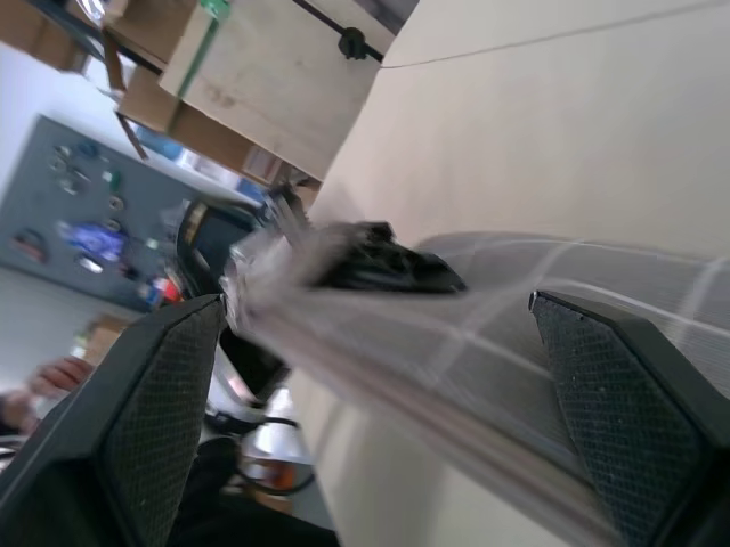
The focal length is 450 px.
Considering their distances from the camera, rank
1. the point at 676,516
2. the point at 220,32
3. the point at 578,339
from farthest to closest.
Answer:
the point at 220,32 > the point at 578,339 > the point at 676,516

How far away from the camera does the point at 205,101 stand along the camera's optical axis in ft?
3.662

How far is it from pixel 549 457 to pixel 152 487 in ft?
0.235

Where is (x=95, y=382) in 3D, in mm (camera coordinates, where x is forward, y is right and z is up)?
(63, -37, -15)

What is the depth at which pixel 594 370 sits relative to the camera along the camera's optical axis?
0.253 feet

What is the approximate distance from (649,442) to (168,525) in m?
0.075

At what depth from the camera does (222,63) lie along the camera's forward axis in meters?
1.080

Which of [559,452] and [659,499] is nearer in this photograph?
[659,499]

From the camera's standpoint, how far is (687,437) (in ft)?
0.188

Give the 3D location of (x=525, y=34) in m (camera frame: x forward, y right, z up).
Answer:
(0.381, 0.144, 0.204)

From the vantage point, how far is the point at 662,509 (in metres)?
0.061

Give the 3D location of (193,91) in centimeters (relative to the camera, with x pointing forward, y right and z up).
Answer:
(109.6, -40.2, 44.5)

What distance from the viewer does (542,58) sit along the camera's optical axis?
347 mm

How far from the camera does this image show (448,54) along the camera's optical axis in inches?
19.61

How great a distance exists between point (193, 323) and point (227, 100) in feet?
3.836

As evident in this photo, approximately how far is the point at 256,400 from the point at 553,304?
142 millimetres

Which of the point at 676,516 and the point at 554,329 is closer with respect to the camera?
the point at 676,516

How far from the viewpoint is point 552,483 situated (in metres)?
0.086

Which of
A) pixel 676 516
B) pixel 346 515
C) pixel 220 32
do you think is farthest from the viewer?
pixel 220 32

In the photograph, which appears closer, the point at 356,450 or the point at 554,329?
the point at 554,329

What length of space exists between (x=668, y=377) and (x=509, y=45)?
1.343 ft

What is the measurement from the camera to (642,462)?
0.065 m
